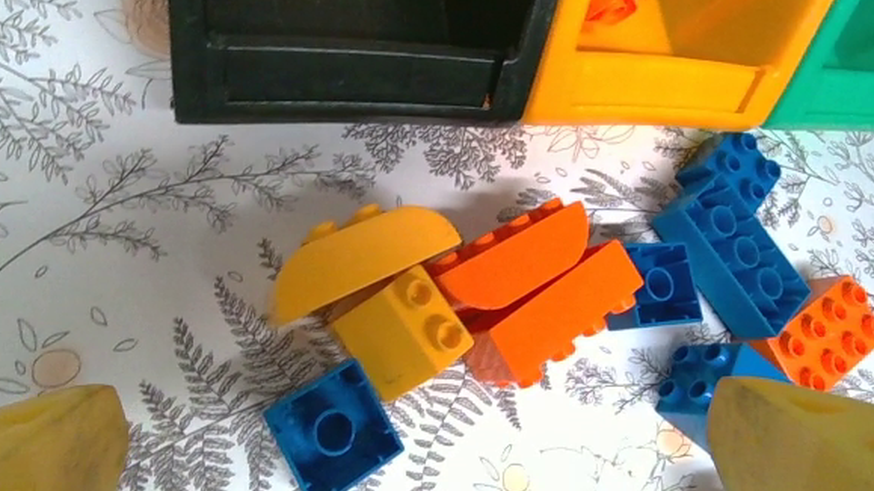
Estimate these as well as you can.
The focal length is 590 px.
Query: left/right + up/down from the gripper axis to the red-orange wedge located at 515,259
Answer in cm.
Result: right 3.5 and down 3.4
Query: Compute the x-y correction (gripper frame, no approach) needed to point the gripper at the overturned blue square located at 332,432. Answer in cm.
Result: left 2.4 and down 6.9
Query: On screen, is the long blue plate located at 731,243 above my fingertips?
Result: yes
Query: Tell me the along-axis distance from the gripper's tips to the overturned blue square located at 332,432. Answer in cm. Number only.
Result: 5.7
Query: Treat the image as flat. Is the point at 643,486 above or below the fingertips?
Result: below
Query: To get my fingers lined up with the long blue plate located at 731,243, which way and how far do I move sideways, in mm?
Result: right 133
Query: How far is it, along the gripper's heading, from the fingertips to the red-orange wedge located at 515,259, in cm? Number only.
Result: 9.9
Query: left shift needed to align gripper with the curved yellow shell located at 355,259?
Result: yes
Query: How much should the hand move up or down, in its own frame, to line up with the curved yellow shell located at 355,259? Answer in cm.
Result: down 2.5
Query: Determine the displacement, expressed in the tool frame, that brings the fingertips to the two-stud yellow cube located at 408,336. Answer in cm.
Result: left 0.1, down 4.8 and forward 7.5
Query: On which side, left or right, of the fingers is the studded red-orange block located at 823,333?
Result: right
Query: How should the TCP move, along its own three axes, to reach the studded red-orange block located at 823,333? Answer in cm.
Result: right 17.3, down 8.8 and forward 12.5
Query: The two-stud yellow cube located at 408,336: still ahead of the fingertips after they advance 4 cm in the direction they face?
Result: yes
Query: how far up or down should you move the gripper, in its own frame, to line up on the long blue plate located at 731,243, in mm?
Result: down 53
